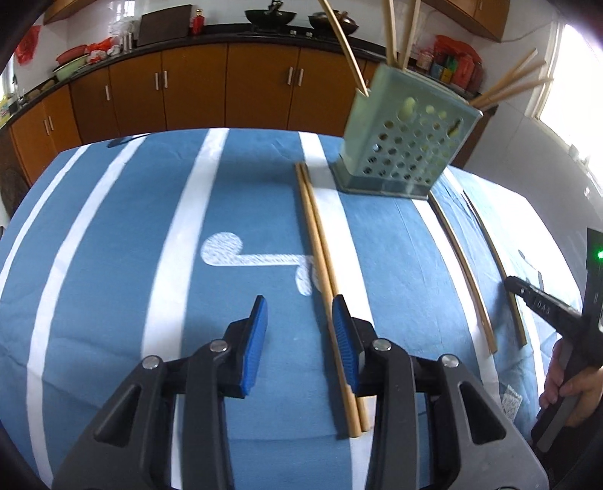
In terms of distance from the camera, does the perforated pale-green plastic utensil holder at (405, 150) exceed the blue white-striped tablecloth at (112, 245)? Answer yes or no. Yes.
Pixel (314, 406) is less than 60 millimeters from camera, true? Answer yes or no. No.
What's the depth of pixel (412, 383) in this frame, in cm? Approximately 5.6 centimeters.
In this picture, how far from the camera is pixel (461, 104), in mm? Approximately 151 millimeters.
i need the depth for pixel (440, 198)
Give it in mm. Approximately 281 millimeters.
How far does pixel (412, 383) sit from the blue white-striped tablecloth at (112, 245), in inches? Approximately 8.7 inches.
